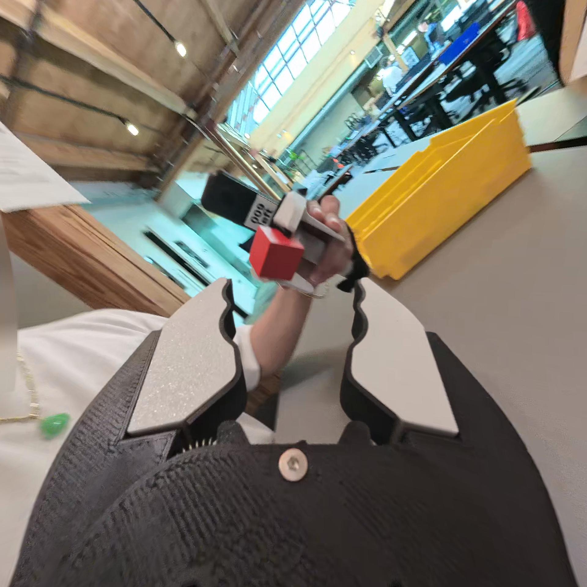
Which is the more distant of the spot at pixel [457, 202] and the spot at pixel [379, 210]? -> The spot at pixel [379, 210]
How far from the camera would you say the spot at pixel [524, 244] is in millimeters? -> 291 mm
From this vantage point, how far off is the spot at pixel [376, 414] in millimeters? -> 66 mm
